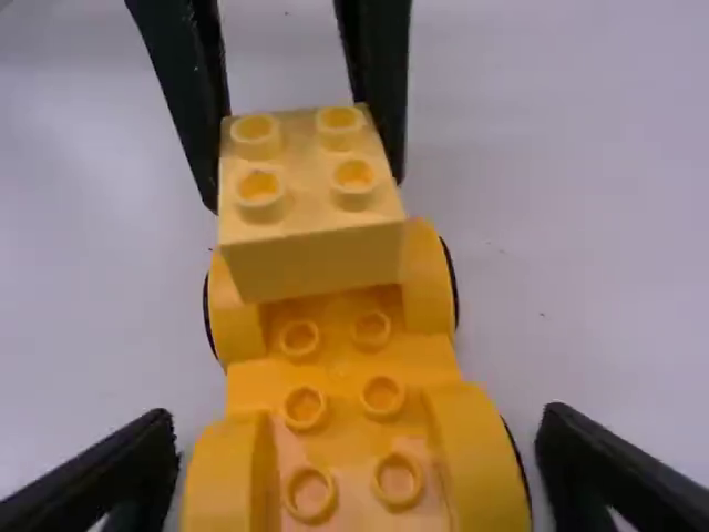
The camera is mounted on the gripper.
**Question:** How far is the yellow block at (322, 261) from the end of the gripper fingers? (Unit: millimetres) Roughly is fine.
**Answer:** about 40 millimetres

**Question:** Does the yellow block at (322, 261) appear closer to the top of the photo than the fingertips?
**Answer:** yes

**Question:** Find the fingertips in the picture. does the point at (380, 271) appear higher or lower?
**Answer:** higher

